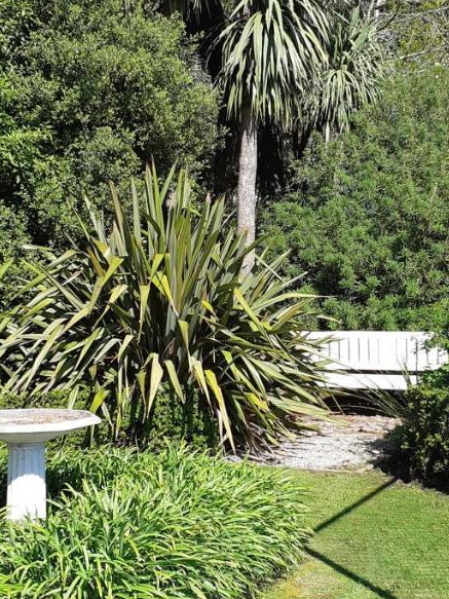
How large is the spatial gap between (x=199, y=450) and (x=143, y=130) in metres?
4.41

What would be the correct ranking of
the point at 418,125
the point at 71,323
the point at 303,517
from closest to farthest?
the point at 303,517, the point at 71,323, the point at 418,125

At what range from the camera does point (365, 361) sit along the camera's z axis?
9.66m

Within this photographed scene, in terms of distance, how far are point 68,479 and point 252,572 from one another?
1.27 m

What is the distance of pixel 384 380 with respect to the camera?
9279 mm

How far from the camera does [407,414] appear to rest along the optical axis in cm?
699

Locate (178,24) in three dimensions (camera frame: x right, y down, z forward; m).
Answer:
(-0.51, -3.02, 10.62)

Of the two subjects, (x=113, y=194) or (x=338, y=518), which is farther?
(x=113, y=194)

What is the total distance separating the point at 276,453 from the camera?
779cm

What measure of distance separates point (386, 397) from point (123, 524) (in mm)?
4484

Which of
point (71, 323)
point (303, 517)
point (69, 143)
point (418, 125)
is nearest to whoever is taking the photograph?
point (303, 517)

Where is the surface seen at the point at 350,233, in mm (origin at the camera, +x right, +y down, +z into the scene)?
(1458, -761, 11253)

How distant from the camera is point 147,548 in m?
4.36

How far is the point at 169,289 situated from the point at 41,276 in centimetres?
125

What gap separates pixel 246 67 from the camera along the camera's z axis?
1088cm

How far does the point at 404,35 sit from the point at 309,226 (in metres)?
7.22

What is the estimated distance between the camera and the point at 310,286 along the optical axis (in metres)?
11.0

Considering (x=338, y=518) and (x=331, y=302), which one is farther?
(x=331, y=302)

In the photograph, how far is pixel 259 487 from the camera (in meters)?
5.65

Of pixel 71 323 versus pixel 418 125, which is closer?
pixel 71 323

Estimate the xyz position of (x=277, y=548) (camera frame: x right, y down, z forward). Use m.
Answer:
(0.29, 1.34, 5.29)

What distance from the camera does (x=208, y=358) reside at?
7279 mm

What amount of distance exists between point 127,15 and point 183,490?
6534mm
